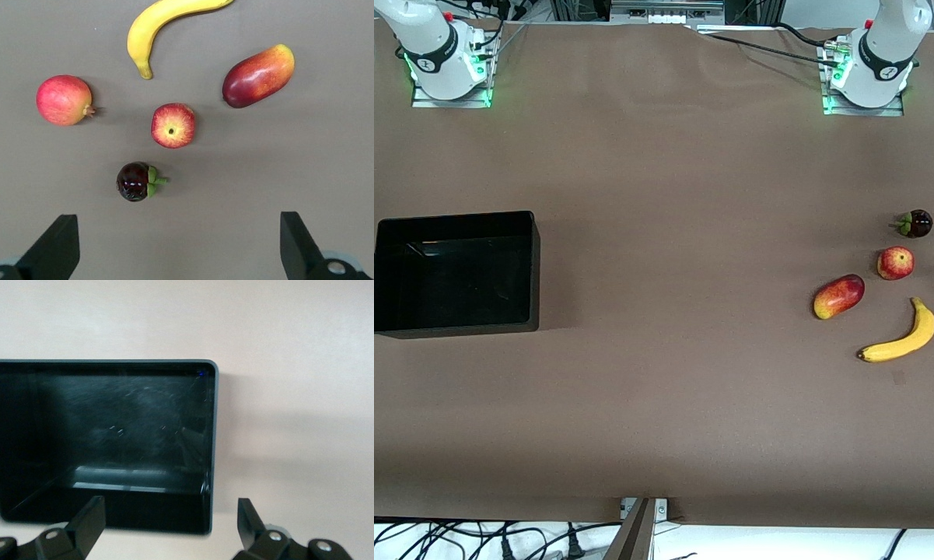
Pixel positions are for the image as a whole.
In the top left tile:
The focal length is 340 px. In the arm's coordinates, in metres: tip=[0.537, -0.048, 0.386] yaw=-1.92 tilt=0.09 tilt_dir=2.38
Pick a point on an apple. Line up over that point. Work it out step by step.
Apple: pixel (172, 124)
Going straight down, the gripper lands at: (206, 87)
Error right in the picture ≈ -0.047 m
Error up in the picture ≈ -0.045 m
Picture right, in the arm's axes = (cos(yaw), sin(yaw)) = (cos(-1.92), sin(-1.92)) = (-0.342, -0.940)
Picture up, in the arm's axes = (-sin(yaw), cos(yaw)) = (0.940, -0.342)
Move = error right × picture right + error up × picture up = -0.047 × (-0.342, -0.940) + (-0.045) × (0.940, -0.342) = (-0.026, 0.060) m
New position = tip + move = (0.537, -0.048) + (-0.026, 0.060) = (0.511, 0.012) m
Length of the move = √((-0.026)² + 0.060²) = 0.065 m
Lined up to begin with (within 0.02 m)? 0.065 ≥ 0.02, so no
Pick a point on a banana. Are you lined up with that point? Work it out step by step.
Banana: pixel (168, 18)
Going straight down, the gripper lands at: (206, 87)
Error right in the picture ≈ -0.054 m
Error up in the picture ≈ 0.109 m
Picture right, in the arm's axes = (cos(yaw), sin(yaw)) = (cos(-1.92), sin(-1.92)) = (-0.342, -0.940)
Picture up, in the arm's axes = (-sin(yaw), cos(yaw)) = (0.940, -0.342)
Move = error right × picture right + error up × picture up = -0.054 × (-0.342, -0.940) + 0.109 × (0.940, -0.342) = (0.121, 0.013) m
New position = tip + move = (0.537, -0.048) + (0.121, 0.013) = (0.658, -0.035) m
Length of the move = √(0.121² + 0.013²) = 0.122 m
Lined up (within 0.02 m)? 0.122 ≥ 0.02, so no
